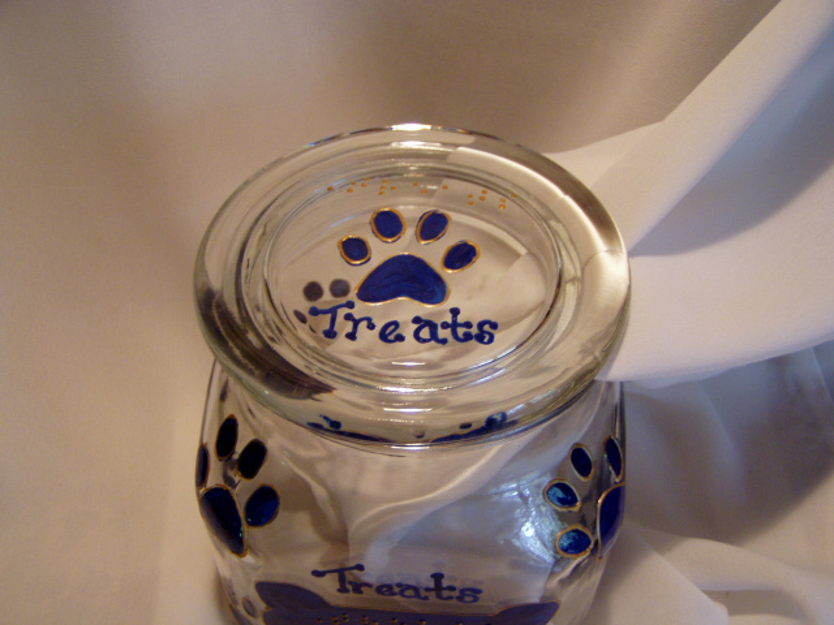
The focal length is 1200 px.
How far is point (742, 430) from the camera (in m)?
0.40
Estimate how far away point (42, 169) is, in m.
0.39
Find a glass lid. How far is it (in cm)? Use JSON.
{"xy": [411, 284], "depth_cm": 34.9}
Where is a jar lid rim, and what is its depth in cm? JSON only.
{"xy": [438, 389], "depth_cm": 29.8}
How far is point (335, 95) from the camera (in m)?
0.43
